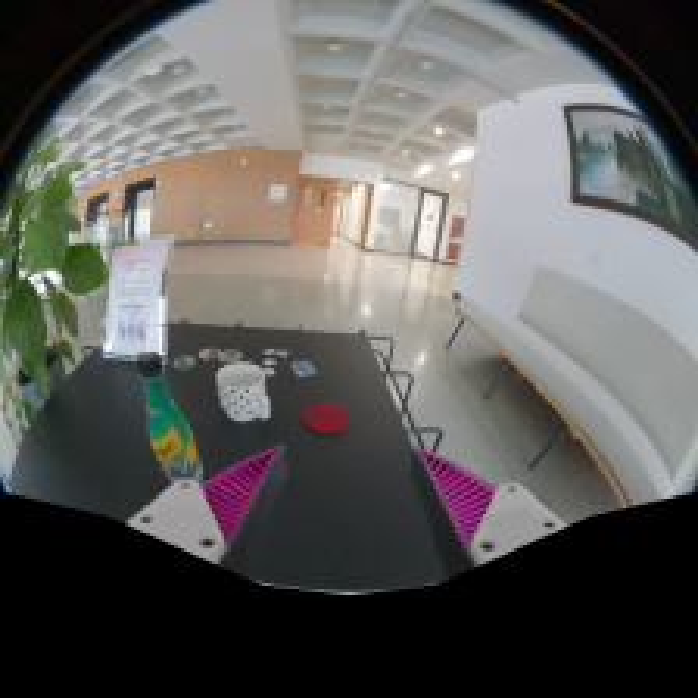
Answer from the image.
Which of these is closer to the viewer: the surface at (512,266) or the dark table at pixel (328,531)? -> dark table at pixel (328,531)
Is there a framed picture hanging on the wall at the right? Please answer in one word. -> Yes
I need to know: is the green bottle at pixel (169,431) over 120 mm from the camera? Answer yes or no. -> yes
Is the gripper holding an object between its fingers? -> No, there is nothing between the fingers of the gripper.
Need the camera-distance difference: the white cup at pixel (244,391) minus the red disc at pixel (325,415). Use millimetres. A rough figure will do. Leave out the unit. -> -86
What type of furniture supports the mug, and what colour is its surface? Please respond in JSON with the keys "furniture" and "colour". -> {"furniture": "table", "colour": "black"}
